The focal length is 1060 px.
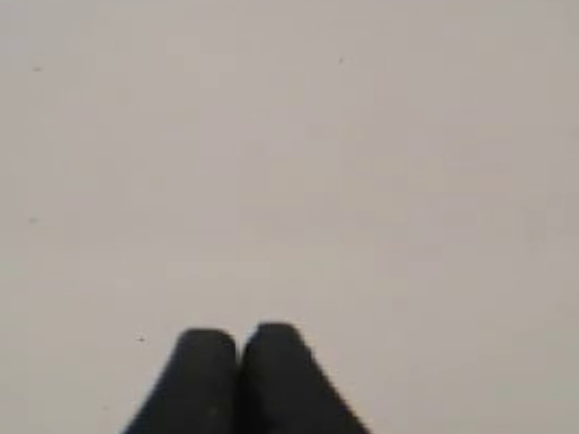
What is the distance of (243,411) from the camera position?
98 millimetres

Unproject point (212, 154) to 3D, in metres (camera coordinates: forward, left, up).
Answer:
(0.500, 0.036, 0.030)

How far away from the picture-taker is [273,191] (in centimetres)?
47.6

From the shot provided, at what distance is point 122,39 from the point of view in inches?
23.61

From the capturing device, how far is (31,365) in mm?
380

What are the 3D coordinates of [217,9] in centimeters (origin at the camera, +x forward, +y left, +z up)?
(64.1, 4.4, 12.6)

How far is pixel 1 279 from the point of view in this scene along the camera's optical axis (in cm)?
41.8

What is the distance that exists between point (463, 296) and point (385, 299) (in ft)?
0.100

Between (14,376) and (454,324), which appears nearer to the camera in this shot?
(14,376)

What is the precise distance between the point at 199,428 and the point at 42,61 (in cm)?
50.9

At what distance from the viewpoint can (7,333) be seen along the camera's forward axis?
393 mm

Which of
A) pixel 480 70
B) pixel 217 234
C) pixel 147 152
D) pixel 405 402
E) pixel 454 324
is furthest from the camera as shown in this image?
pixel 480 70

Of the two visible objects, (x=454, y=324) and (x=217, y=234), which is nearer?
(x=454, y=324)

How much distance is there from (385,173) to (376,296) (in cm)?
8.9

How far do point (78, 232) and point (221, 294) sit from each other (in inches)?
2.90

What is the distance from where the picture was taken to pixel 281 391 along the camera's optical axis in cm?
10.0

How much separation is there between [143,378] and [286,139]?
0.573ft

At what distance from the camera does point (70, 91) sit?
0.547 m

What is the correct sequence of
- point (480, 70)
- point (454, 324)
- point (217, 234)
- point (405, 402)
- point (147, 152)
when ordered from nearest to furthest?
point (405, 402) → point (454, 324) → point (217, 234) → point (147, 152) → point (480, 70)

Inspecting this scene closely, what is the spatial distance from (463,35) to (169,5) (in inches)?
6.97

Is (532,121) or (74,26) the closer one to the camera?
(532,121)

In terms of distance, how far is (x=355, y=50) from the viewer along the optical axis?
0.598 m

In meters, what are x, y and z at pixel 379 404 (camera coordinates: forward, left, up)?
(0.372, -0.031, -0.064)
